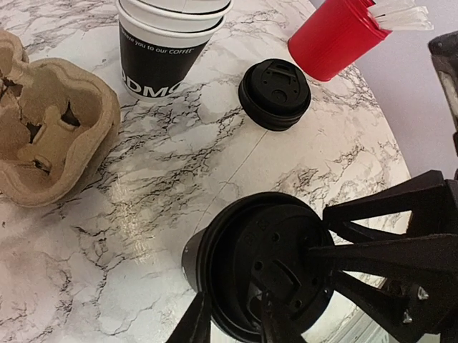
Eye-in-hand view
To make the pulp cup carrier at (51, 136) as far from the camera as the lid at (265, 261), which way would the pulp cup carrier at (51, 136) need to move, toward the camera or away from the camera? toward the camera
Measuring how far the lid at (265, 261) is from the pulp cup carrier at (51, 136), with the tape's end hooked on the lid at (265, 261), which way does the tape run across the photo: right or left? left
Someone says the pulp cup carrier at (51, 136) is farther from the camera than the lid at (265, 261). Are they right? yes
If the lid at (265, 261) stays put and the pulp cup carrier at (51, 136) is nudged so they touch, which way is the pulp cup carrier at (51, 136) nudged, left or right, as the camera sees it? right
